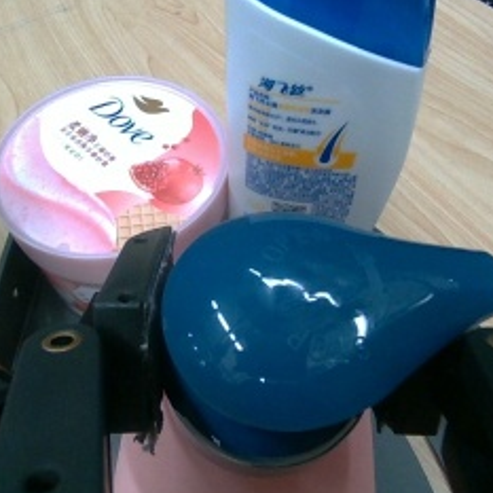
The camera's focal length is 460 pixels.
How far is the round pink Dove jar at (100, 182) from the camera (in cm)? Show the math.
True span ≈ 9.3 cm
Opposite edges: (13, 233), (215, 117)
Span in pixels = sqrt((215 - 13)^2 + (233 - 117)^2) = 233 px
Depth = focal length * true span / span in pixels = 460 * 9.3 / 233 = 18.4 cm
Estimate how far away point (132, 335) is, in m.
0.075
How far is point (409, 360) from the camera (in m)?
0.068
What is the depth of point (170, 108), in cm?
19.8
